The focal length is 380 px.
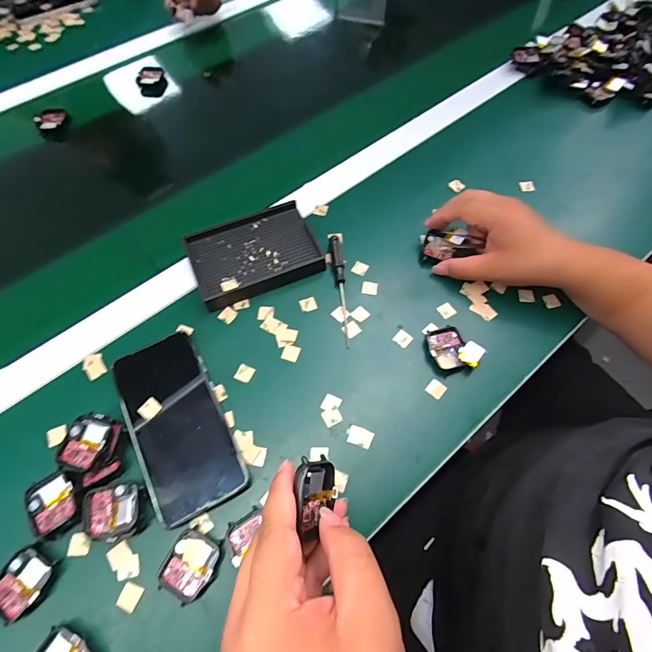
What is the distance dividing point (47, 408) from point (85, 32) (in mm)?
680

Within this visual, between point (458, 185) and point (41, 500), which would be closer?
point (41, 500)

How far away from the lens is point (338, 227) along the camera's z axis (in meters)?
0.453

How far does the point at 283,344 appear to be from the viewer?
38.6cm

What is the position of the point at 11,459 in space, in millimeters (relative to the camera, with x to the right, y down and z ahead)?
(-282, 120, 342)

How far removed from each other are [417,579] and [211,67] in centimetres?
86.0

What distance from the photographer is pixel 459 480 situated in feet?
1.534

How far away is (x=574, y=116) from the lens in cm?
55.4

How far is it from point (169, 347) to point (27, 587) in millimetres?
209

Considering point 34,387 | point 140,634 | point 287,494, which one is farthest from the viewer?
point 34,387

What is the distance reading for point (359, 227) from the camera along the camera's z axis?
466mm

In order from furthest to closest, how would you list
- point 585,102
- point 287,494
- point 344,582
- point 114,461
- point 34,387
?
point 585,102
point 34,387
point 114,461
point 287,494
point 344,582

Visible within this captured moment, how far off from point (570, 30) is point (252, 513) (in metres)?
0.789

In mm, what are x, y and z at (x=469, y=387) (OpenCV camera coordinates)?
(138, 59, 365)

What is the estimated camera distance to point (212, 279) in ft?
1.323

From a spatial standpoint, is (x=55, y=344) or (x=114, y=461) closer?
(x=114, y=461)

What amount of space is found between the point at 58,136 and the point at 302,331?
47.7 centimetres

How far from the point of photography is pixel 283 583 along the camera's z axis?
0.582 feet

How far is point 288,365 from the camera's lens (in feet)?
1.241

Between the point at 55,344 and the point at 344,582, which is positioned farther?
the point at 55,344

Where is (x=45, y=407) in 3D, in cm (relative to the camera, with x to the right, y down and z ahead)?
(-26.6, 7.7, 36.2)

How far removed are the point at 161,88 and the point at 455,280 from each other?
0.550m

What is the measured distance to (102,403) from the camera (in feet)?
1.174
